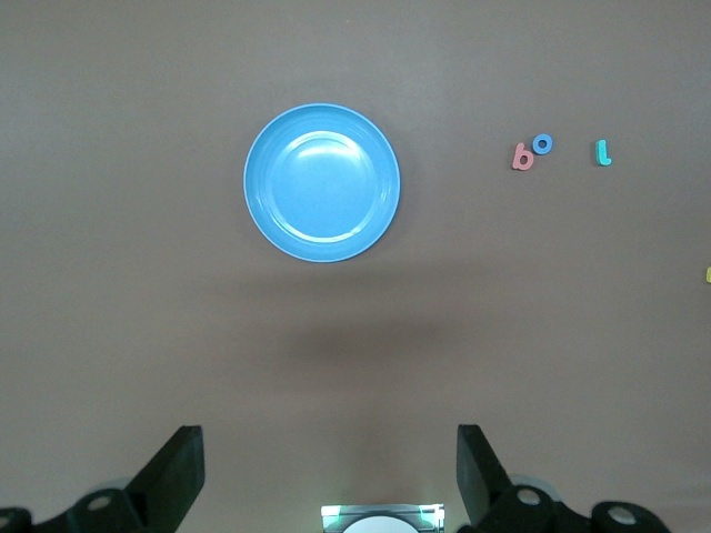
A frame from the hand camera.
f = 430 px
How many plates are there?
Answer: There is one plate.
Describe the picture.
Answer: A blue plate and a few small colourful letter shapes lie on a plain grey-brown surface, with dark gripper fingers at the bottom edge.
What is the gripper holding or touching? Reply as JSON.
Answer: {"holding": null, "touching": null}
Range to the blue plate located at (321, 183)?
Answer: Depth: 56.1 centimeters.
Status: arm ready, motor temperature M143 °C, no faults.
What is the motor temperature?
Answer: The motor temperature is M143 °C.
